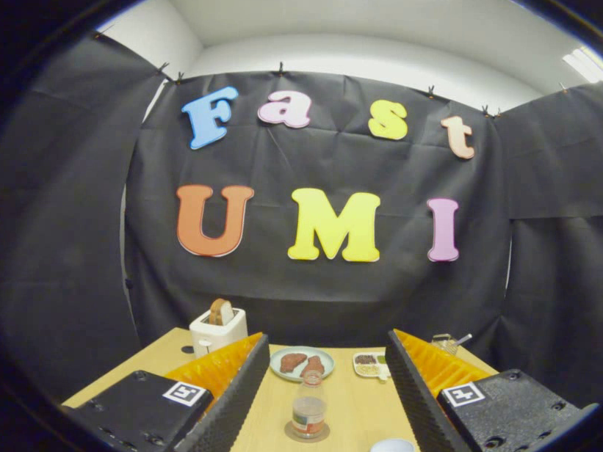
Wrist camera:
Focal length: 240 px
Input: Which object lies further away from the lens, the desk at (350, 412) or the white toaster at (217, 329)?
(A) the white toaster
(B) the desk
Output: (A) the white toaster
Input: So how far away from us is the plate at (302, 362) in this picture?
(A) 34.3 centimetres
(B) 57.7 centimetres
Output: (B) 57.7 centimetres
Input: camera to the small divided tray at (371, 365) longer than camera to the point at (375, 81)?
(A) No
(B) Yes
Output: (A) No
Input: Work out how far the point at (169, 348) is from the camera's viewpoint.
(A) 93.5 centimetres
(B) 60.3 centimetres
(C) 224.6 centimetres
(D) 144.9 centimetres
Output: (B) 60.3 centimetres
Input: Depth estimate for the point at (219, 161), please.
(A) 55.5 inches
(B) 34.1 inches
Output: (B) 34.1 inches
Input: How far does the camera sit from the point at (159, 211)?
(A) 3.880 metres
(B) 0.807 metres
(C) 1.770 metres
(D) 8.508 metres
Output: (B) 0.807 metres
